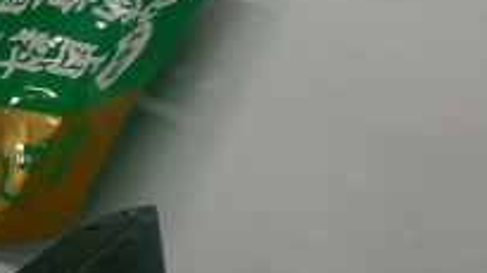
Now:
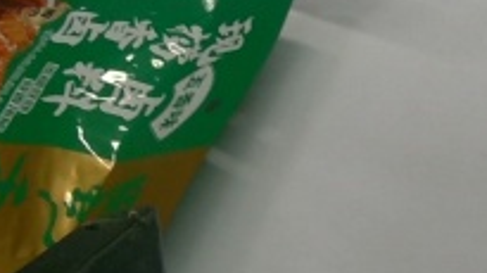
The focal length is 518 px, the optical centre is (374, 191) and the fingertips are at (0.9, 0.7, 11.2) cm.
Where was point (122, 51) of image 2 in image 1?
[65, 15]
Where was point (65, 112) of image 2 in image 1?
[12, 76]
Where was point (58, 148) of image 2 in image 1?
[6, 109]
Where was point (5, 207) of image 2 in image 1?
out of view
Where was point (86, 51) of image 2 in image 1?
[31, 18]
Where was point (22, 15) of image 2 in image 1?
out of view
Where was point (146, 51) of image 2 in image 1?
[88, 13]
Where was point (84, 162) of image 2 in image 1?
[33, 119]
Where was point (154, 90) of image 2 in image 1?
[98, 50]
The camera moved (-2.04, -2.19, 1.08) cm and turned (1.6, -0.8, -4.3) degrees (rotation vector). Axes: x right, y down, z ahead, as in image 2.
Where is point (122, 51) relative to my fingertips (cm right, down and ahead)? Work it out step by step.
Same point in image 1: (65, 15)
Lens distortion: small
Corrected for the turn = (65, 15) rotated by (-1.6, 0.8, 4.3) degrees = (91, 10)
Parallax in y = 10 - 51 = -41 px
Pixels from centre = 10 - 191 = -181 px
Depth = (focal length · move down - pixels from centre · move ahead) / parallax = (518 · (-2.19) - (-181) · 1.08) / (-41) = (-1134.42 - (-195.48)) / (-41) = -938.94 / (-41) = 22.9 cm
Right of the camera = (x - centre x) · depth / focal length = (122 - 374) · 22.9 / 518 = -11.1 cm
Down from the camera = (y - centre y) · depth / focal length = (51 - 191) · 22.9 / 518 = -6.2 cm
From the fingertips = (right, down, depth) - fingertips = (-11.1, -6.2, 22.9) - (0.9, 0.7, 11.2) = (-12.0, -6.9, 11.7) cm
Between the fingers? no
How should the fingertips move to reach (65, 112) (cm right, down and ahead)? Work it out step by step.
Same point in image 1: (12, 76)
Lens distortion: small
Corrected for the turn = (12, 76) rotated by (-1.6, 0.8, 4.3) degrees = (34, 66)
Parallax in y = 66 - 112 = -46 px
Pixels from centre = 66 - 191 = -125 px
Depth = (focal length · move down - pixels from centre · move ahead) / parallax = (518 · (-2.19) - (-125) · 1.08) / (-46) = (-1134.42 - (-135)) / (-46) = -999.42 / (-46) = 21.7 cm
Right of the camera = (x - centre x) · depth / focal length = (65 - 374) · 21.7 / 518 = -12.9 cm
Down from the camera = (y - centre y) · depth / focal length = (112 - 191) · 21.7 / 518 = -3.3 cm
From the fingertips = (right, down, depth) - fingertips = (-12.9, -3.3, 21.7) - (0.9, 0.7, 11.2) = (-13.8, -4.0, 10.5) cm
Between the fingers? no
